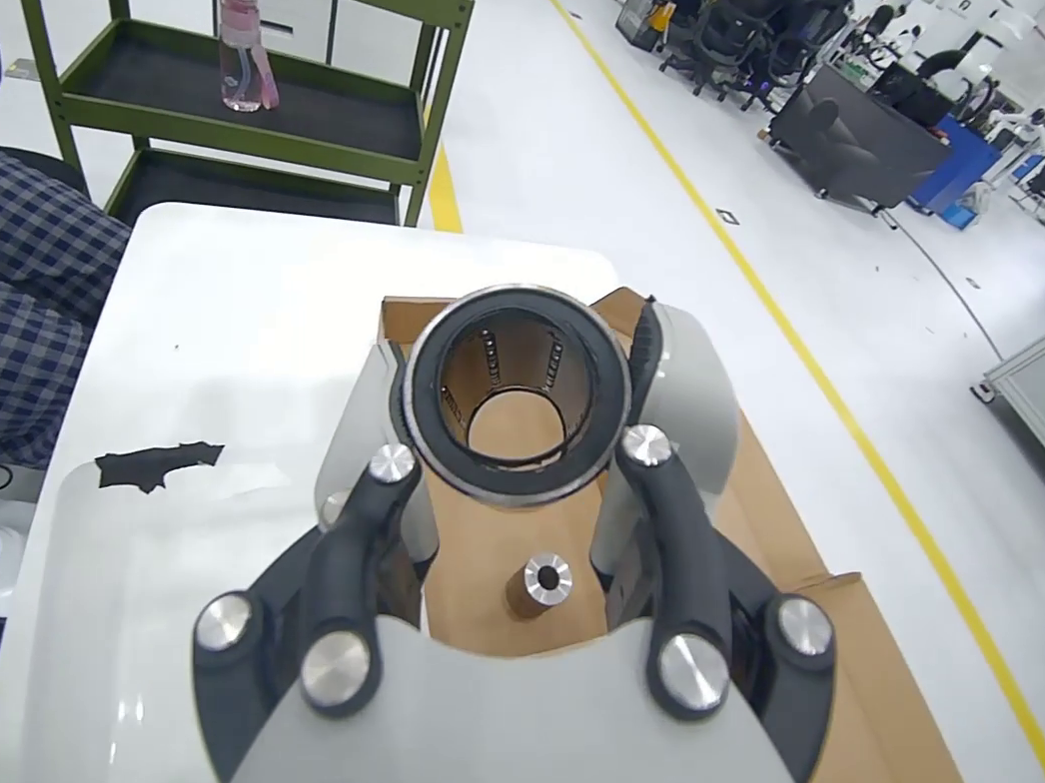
Right or left: which direction should I push the green shelf cart to close its gap with the photo's centre line?
Answer:
right
Pulling the green shelf cart toward the side edge of the photo it's farthest from: right or left?
Answer:
right
